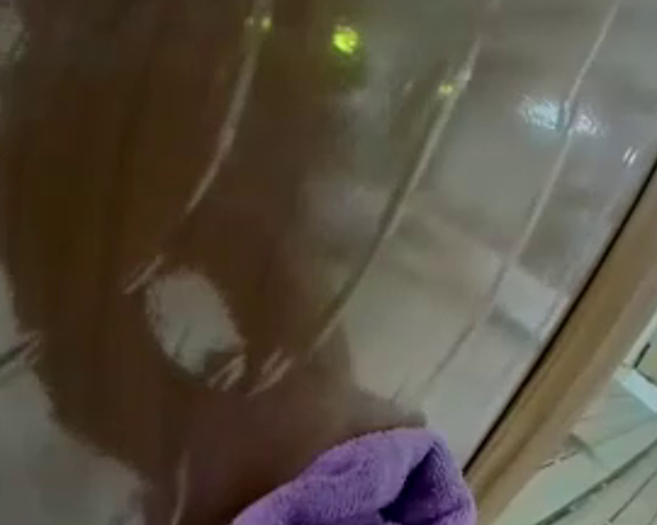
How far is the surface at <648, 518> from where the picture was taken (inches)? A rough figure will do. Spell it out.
twenty-three inches

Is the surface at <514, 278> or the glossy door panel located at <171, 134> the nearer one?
the glossy door panel located at <171, 134>

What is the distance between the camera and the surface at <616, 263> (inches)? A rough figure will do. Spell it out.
three inches

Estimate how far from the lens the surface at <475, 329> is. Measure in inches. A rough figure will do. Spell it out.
four inches

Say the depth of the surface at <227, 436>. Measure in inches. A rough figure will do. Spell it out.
three inches

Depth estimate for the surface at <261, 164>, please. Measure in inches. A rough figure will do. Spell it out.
three inches

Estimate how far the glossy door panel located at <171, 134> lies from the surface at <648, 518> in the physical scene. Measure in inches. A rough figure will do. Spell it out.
forty-eight inches

